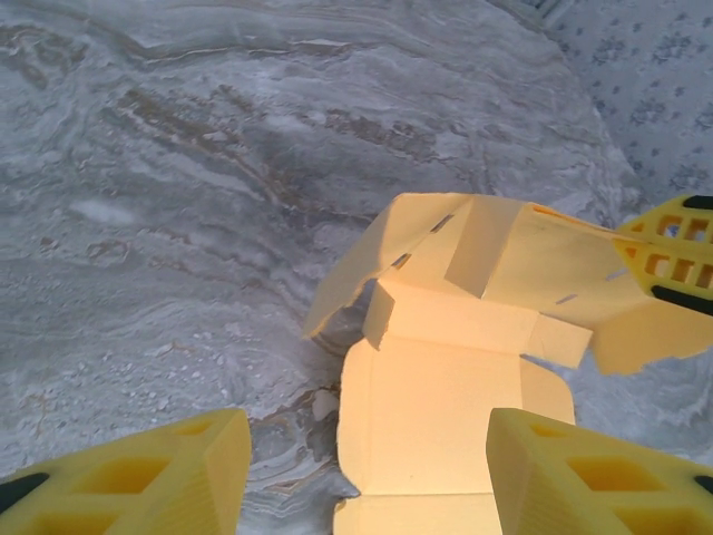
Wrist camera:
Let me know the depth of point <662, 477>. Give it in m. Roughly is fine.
0.06 m
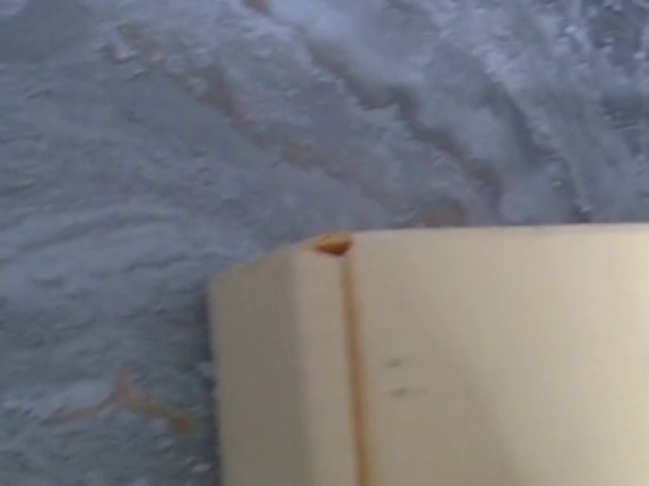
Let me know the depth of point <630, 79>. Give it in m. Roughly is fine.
0.17 m
